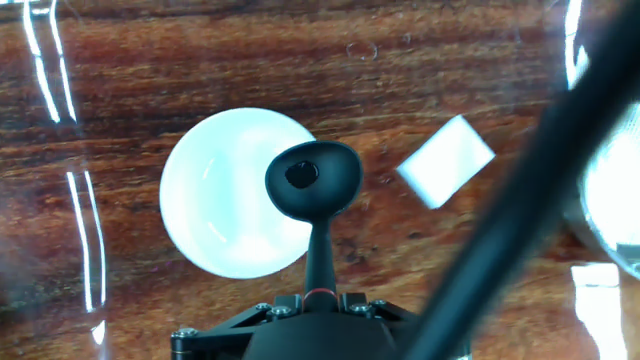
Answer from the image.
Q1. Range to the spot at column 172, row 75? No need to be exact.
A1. 22 inches

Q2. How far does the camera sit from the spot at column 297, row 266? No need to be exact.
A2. 23 inches

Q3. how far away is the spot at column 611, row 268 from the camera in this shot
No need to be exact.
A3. 24 inches

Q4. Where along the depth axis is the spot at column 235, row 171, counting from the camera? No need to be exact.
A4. 22 inches

